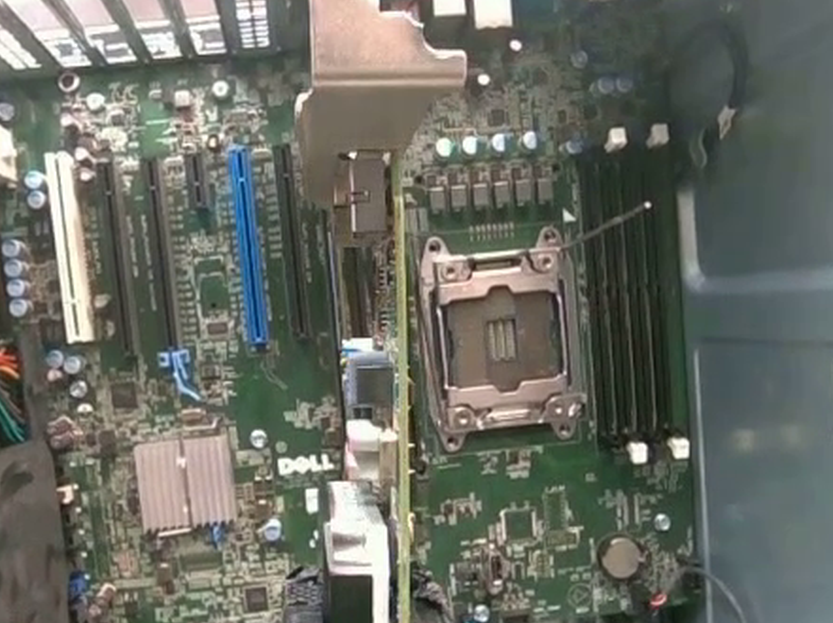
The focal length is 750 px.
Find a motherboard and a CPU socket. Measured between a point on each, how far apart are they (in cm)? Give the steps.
Motherboard: pixel (210, 335), depth: about 35.2 cm
CPU socket: pixel (501, 319), depth: about 35.6 cm
Gap across the image: about 13.9 cm
Depth gap = 35.6 - 35.2 = 0.4 cm
Total distance = sqrt(gap across the image^2 + depth gap^2) = sqrt(13.9^2 + 0.4^2) = 13.9 cm
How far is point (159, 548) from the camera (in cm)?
35.6
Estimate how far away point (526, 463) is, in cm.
36.4
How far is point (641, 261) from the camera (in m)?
0.357
